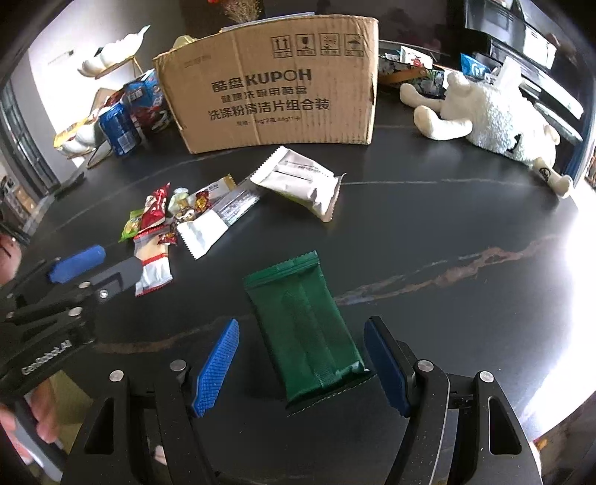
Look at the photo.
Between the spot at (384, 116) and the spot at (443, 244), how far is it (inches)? 9.2in
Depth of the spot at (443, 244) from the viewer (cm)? 16.0cm
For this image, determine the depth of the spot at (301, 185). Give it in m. 0.168m
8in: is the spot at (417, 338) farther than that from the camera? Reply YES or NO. NO
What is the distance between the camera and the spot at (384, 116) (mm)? 281mm
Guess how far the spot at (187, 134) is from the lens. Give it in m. 0.233m
